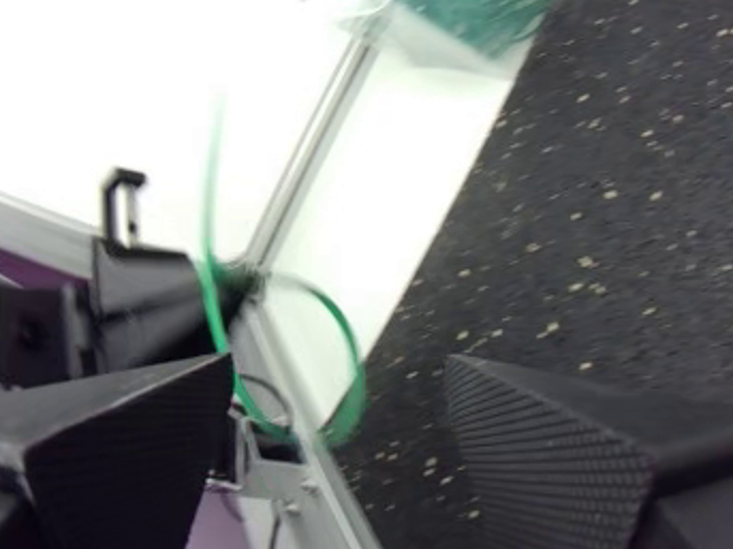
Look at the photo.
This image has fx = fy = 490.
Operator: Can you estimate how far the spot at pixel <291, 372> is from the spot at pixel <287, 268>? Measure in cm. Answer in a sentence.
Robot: Measured point to point, the spot at pixel <287, 268> and the spot at pixel <291, 372> are 18.6 cm apart.
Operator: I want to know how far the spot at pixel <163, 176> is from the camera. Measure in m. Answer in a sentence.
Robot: The spot at pixel <163, 176> lies at roughly 0.698 m from the camera.
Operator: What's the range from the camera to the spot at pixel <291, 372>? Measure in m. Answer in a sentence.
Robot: The distance between the lens and the spot at pixel <291, 372> is 0.607 m.
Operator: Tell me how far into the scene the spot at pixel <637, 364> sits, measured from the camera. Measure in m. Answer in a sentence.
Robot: Along the camera's viewing axis, the spot at pixel <637, 364> is 0.256 m out.
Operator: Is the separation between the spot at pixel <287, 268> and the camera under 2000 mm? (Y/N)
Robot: Y.
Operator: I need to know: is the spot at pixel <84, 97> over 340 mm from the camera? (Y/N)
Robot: Y.
